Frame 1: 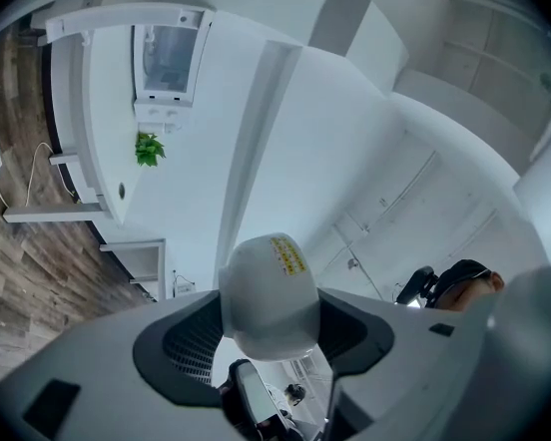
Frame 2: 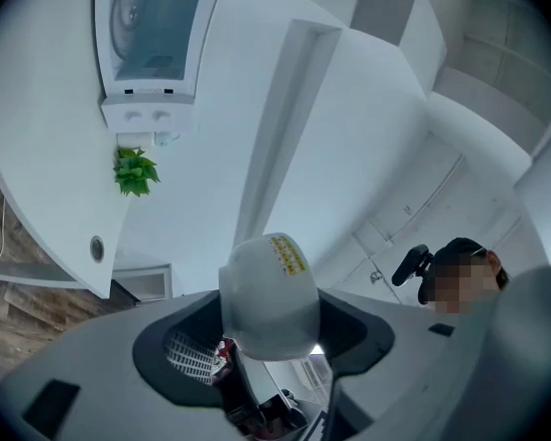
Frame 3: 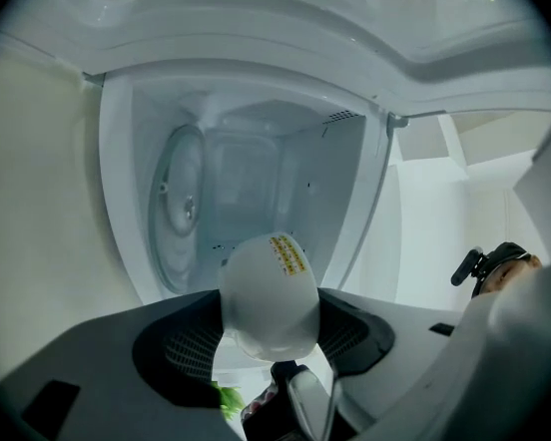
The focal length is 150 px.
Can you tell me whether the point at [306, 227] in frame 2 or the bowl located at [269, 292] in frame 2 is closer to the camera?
The bowl located at [269, 292] in frame 2, I think.
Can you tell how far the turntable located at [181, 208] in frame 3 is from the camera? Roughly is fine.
I'd say 18cm.
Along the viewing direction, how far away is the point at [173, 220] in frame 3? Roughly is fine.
Roughly 16cm.
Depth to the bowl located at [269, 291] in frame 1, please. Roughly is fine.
It's 7cm away.
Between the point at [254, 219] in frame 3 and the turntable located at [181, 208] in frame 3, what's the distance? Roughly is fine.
Somewhere around 22cm.
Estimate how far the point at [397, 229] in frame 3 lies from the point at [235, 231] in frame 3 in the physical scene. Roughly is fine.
roughly 58cm
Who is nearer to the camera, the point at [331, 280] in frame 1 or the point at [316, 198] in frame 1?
The point at [316, 198] in frame 1, it seems.
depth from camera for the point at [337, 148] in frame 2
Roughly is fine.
Roughly 77cm.
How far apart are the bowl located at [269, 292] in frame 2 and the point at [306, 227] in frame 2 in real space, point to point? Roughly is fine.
~129cm
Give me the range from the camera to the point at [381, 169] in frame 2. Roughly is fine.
114cm or so.
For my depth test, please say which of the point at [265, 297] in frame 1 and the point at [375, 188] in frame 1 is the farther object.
The point at [375, 188] in frame 1 is more distant.
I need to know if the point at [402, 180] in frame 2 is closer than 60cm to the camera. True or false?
false
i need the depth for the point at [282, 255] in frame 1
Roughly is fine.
The point at [282, 255] in frame 1 sits about 8cm away.
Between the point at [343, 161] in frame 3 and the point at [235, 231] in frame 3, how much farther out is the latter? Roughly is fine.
The gap is 26cm.
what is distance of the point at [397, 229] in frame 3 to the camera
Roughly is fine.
Estimated at 49cm.
